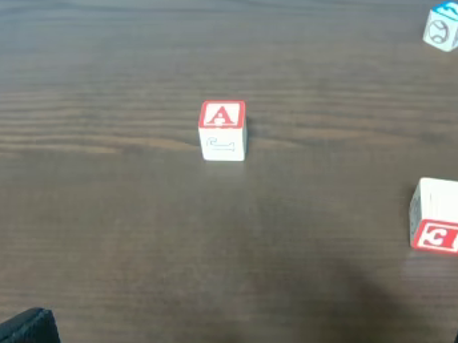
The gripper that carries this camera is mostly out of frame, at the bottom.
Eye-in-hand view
claw tip to the wooden cube at pixel (442, 208) distance: 17.7 centimetres
